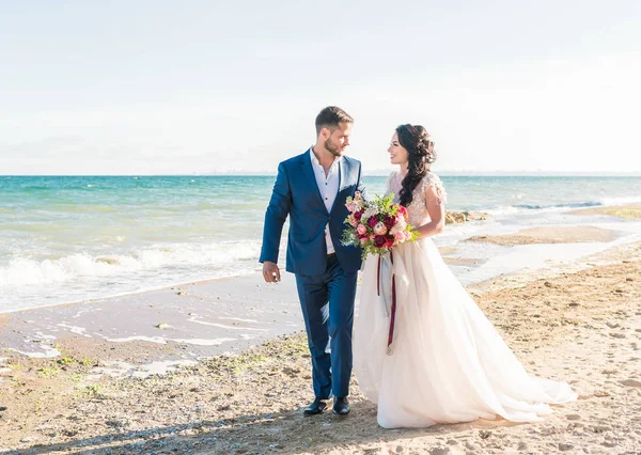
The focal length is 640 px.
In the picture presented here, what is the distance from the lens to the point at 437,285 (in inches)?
171

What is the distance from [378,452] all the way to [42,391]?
11.1 ft

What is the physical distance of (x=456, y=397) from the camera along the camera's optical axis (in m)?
4.27

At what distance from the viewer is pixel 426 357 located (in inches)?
168

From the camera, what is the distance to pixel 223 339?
7.52m

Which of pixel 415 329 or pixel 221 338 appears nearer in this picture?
pixel 415 329

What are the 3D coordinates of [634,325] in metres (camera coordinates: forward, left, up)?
(7.06, -3.44, -1.07)

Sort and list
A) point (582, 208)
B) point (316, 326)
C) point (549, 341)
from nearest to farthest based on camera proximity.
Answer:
point (316, 326) → point (549, 341) → point (582, 208)

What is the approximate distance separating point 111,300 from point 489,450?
718 cm

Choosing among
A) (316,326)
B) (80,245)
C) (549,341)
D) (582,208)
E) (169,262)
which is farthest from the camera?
(582,208)

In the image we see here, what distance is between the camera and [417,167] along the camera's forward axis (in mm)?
4414

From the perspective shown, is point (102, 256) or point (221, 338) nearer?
point (221, 338)

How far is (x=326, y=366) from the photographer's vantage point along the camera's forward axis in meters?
4.83

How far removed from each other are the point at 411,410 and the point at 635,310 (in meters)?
4.81

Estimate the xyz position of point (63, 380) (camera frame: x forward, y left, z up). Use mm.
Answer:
(6062, 2420, -1444)

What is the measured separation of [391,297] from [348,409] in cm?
96

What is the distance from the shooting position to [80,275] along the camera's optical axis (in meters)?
12.4

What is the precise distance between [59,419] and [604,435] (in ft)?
12.9

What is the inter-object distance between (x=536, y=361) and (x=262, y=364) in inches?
103

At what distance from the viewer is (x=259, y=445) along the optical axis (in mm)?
4242

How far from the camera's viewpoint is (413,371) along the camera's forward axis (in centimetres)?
427

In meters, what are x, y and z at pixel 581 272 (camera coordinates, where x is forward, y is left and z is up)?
(11.26, -4.57, -0.79)

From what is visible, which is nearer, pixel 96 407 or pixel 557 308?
pixel 96 407
